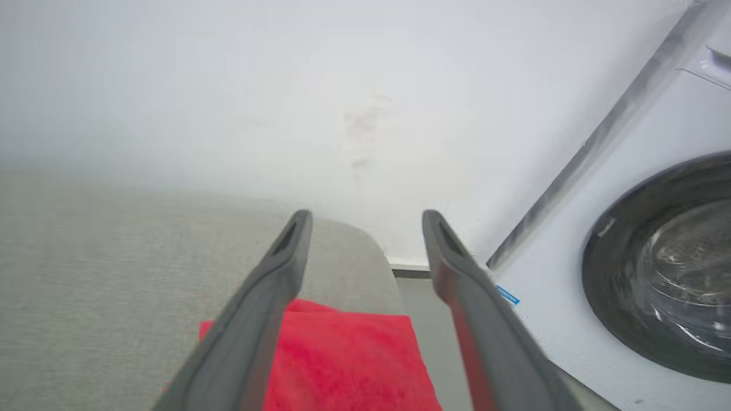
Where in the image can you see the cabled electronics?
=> no cabled electronics in view
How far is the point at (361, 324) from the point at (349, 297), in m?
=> 0.067 m
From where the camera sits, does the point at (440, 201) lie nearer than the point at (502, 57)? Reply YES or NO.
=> NO
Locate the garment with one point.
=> (342, 359)
